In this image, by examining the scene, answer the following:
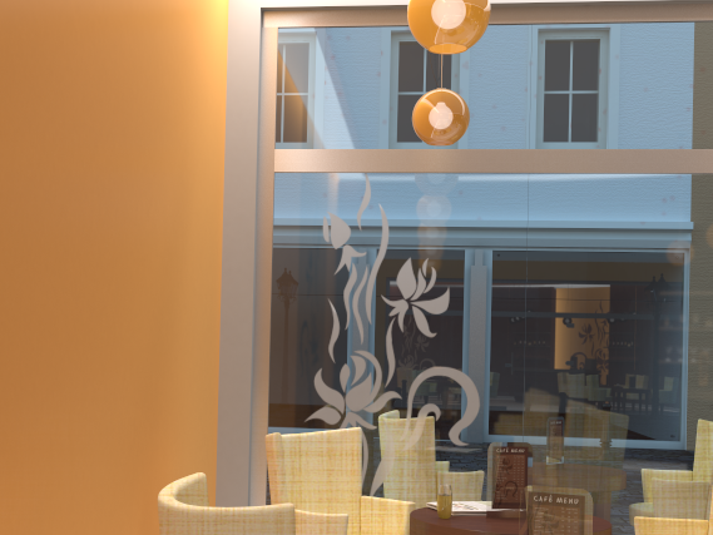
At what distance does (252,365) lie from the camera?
22.2ft

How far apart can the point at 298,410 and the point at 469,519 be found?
212 centimetres

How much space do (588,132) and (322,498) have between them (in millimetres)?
2814

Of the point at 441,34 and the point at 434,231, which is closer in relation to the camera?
the point at 441,34

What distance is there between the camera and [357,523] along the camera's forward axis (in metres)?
5.50

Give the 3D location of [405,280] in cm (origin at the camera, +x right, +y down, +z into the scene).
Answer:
(29, 8, 681)

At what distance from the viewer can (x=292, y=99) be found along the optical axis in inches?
273

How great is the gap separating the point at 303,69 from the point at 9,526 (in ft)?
13.9

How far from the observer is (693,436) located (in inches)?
261

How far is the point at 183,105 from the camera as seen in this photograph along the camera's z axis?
567cm

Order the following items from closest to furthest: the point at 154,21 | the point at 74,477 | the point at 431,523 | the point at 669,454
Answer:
1. the point at 74,477
2. the point at 431,523
3. the point at 154,21
4. the point at 669,454

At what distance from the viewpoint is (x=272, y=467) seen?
5054 millimetres

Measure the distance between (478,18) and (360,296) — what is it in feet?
9.87

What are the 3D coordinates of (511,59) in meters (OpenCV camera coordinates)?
(0.93, -1.25, 6.88)

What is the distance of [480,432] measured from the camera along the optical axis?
6.71 metres

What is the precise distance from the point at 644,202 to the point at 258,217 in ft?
7.56

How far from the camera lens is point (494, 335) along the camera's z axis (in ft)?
22.1

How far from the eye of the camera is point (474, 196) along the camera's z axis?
683cm

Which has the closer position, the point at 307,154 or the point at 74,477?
the point at 74,477

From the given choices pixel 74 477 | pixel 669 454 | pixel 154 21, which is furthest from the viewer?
pixel 669 454

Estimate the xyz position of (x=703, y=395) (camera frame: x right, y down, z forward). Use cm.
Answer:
(202, 75, 665)

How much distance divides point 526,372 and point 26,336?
12.8 feet
